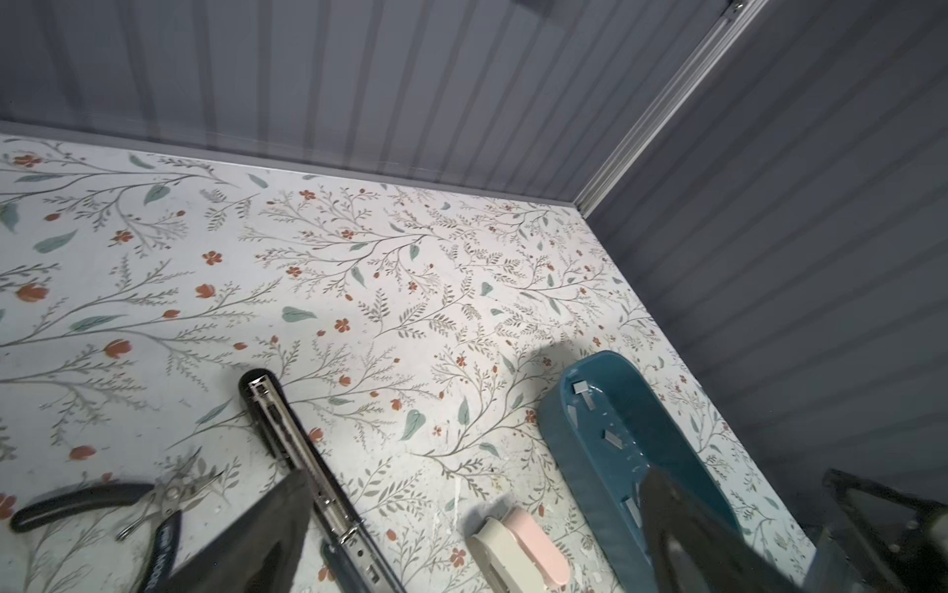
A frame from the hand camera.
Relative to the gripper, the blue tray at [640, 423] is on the right.
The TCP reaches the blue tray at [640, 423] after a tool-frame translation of 0.228 m right, 0.257 m down and 0.266 m forward.
